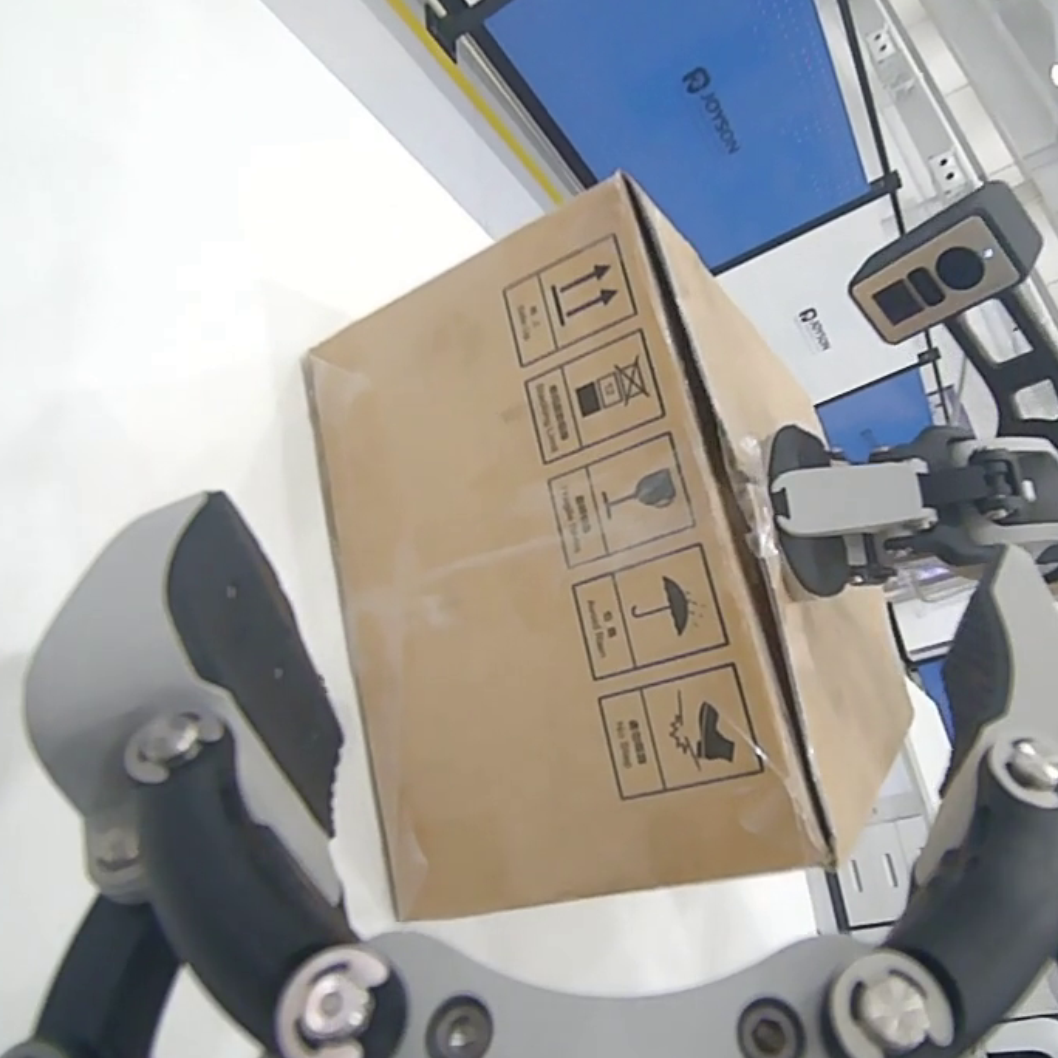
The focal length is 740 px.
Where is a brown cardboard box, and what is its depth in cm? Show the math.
Pixel: (600, 698)
Edge pixels: (547, 216), (666, 883)
Apparent size = √((666 - 547)² + (883 - 216)²) = 678 px
Real size ≈ 24.1 cm
Distance from the camera = focal length · real size / apparent size = 740 · 24.1 / 678 = 26.3 cm
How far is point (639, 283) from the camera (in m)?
0.265
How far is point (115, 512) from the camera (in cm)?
22.5
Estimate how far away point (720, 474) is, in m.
0.253
